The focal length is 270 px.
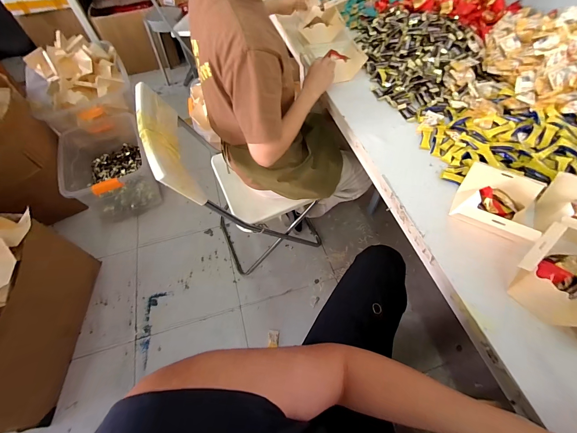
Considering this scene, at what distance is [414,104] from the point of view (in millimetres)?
749

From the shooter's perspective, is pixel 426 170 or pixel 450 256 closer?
pixel 450 256

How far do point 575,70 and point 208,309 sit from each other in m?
1.38

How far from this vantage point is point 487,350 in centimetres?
44.6

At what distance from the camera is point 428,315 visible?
3.609 ft

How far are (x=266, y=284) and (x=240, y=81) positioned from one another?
88.8 centimetres

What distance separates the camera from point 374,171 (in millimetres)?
651

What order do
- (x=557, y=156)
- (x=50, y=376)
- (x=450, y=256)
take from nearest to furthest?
1. (x=450, y=256)
2. (x=557, y=156)
3. (x=50, y=376)

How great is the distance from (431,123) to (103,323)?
141.2cm

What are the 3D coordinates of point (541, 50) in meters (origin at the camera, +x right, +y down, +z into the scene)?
(0.669, -0.438, 0.712)

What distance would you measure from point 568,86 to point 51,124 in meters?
2.09

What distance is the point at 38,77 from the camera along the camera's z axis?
1.63 m

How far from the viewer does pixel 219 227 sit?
1391 mm

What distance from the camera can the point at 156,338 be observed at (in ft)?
3.67

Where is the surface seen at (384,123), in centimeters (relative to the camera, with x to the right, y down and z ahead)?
(25.9, -25.1, 72.6)

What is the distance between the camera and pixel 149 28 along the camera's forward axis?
186.7cm

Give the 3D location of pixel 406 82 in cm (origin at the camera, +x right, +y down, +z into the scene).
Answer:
(34.4, -39.0, 78.5)

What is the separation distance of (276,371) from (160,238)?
49.05 inches

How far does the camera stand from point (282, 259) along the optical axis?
4.171ft

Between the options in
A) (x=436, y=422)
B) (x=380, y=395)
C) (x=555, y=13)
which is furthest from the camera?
(x=555, y=13)

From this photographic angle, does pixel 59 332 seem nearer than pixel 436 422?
No

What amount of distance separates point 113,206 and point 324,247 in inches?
43.88

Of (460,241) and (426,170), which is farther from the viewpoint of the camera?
(426,170)
